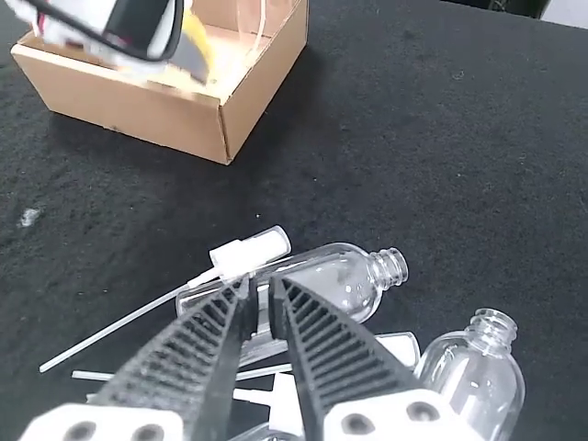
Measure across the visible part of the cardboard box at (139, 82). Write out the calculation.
Real span ≈ 17.3 cm
Edges: (31, 82), (281, 82)
Apparent span = 281 - 31 = 250 px
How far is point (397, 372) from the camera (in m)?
0.09
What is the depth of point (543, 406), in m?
0.19
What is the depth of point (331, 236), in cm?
24.2
